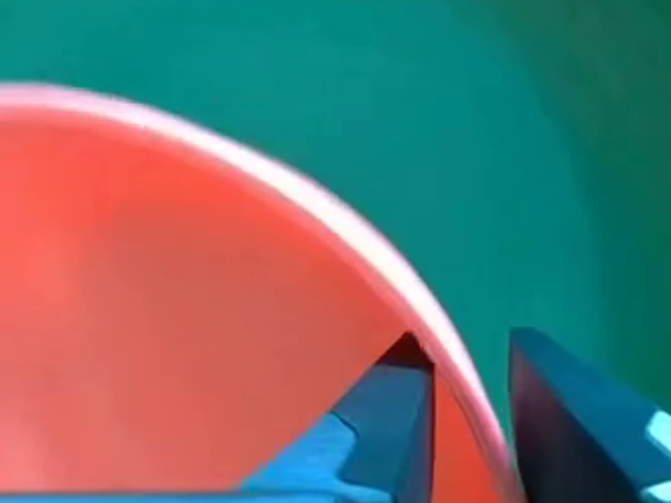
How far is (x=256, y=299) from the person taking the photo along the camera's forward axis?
13.3 cm

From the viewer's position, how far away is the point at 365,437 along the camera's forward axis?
6.8 cm

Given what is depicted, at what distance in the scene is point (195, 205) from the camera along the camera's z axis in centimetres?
12.9

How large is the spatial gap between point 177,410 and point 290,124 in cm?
7.3

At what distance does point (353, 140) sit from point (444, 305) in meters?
0.048

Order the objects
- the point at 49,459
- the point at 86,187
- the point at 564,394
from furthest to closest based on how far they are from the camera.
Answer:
the point at 49,459, the point at 86,187, the point at 564,394

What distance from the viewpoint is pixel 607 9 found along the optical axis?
13.1cm

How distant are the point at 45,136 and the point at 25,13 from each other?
59 mm

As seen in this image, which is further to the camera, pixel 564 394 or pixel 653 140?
pixel 653 140

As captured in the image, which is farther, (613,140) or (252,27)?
(252,27)

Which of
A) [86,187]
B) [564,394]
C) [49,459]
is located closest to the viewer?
[564,394]

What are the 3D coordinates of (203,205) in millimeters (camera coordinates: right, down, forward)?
(-24, -9, 128)

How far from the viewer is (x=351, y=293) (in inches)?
4.87

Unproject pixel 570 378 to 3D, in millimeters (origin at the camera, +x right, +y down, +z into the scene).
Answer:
(30, 16, 82)

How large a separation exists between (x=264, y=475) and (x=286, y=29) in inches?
4.91

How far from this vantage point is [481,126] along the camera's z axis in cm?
15.7

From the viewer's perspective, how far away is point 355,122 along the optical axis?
16.5cm

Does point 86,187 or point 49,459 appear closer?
point 86,187

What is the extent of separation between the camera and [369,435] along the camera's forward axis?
6.9 centimetres

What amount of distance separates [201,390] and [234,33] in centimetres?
8.6

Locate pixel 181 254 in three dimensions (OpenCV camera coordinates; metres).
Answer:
(-0.030, 0.001, 0.135)

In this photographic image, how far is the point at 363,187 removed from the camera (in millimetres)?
168
